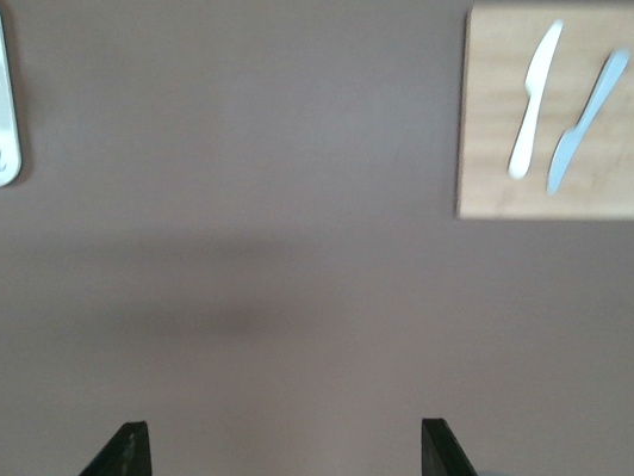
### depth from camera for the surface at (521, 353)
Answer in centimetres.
60.0 cm.

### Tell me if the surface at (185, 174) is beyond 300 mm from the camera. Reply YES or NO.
YES.

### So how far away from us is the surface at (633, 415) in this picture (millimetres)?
614 mm.

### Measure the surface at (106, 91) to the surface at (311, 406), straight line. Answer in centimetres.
46.9 cm.

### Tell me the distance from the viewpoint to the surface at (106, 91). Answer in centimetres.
54.9 cm.

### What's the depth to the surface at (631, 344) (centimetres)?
60.0 cm.

